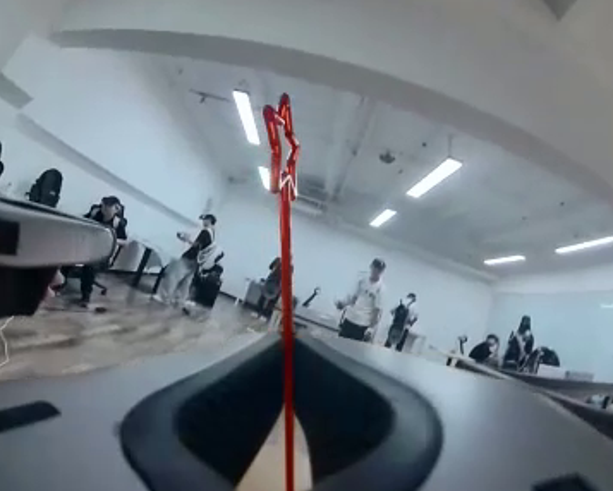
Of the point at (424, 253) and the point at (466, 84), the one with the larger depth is the point at (424, 253).
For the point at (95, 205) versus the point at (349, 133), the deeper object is the point at (349, 133).
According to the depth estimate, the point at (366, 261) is 611 cm from the camera.
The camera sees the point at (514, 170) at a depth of 327 cm.
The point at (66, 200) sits 240 cm from the camera.
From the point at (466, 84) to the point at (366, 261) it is 522 cm.
